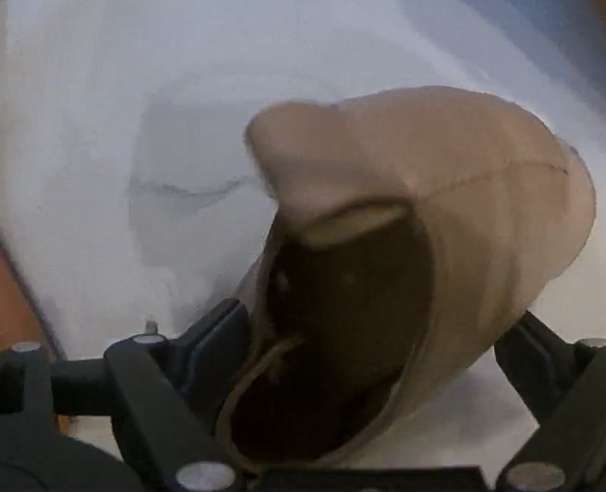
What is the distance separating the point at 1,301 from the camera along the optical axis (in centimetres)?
32.0

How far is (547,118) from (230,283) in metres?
0.157

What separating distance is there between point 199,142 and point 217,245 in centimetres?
5.0

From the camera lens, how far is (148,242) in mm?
289

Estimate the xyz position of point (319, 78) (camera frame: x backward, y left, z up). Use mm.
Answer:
(-227, -6, 69)

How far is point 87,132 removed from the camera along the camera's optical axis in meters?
0.313

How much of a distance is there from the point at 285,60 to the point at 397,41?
5.3cm

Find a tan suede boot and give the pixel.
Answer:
[414,246]

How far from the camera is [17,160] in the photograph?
0.360 m

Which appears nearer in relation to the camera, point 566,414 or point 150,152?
point 566,414

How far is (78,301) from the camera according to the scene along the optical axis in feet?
1.081

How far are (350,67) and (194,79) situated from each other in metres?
0.086

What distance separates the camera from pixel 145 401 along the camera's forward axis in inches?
3.02

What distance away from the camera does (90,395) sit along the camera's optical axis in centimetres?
8.7

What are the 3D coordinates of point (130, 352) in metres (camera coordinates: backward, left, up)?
(-0.093, 0.030, -0.019)

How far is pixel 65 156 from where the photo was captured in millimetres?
326

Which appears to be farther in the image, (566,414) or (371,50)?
(371,50)

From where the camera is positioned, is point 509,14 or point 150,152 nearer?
point 509,14

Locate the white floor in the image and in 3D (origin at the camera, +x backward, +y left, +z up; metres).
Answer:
[218, 5], at (-0.253, 0.043, 0.115)
